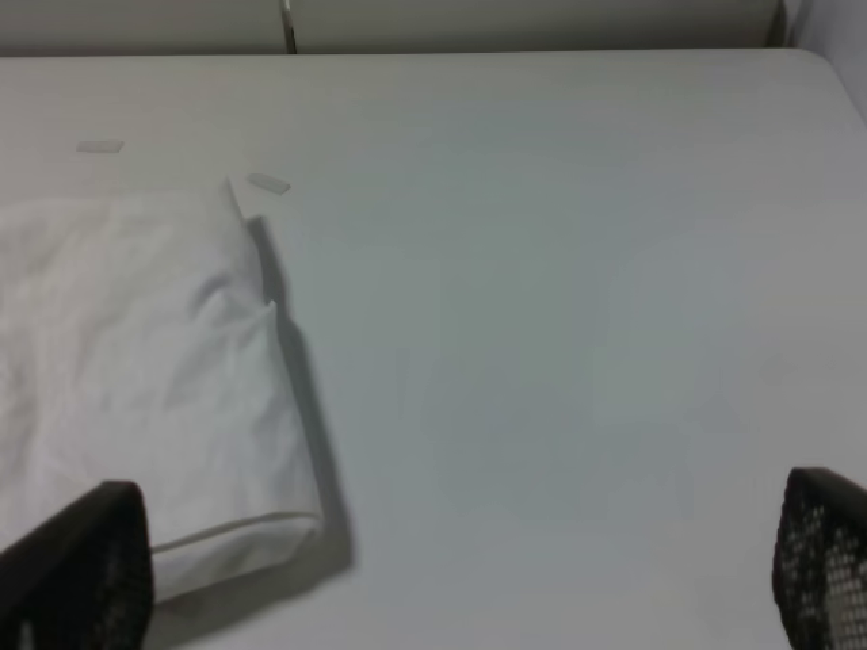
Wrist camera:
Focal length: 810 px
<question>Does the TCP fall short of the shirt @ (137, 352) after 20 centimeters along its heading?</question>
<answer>yes</answer>
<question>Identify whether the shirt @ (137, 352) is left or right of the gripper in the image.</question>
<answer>left</answer>
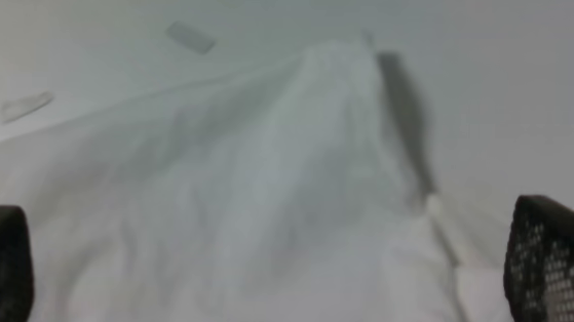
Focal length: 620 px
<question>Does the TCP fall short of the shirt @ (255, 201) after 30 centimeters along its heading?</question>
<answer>no</answer>
